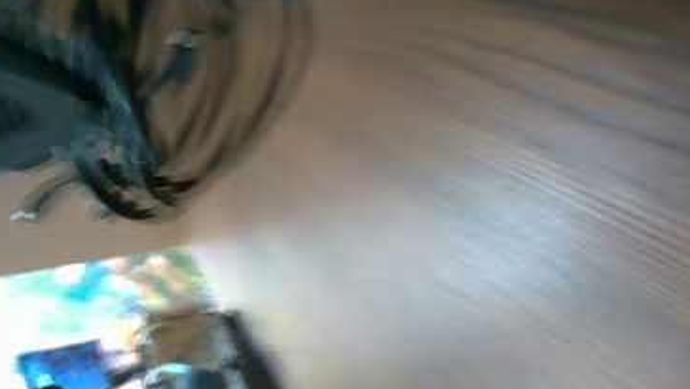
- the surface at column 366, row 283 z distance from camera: 33.2 cm
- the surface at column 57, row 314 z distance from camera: 265.4 cm
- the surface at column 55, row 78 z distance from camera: 15.0 cm
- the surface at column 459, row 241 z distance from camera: 24.0 cm
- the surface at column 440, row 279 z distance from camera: 25.8 cm
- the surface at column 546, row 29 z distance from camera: 18.0 cm
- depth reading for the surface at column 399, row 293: 29.6 cm
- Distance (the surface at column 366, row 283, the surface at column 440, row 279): 8.0 cm
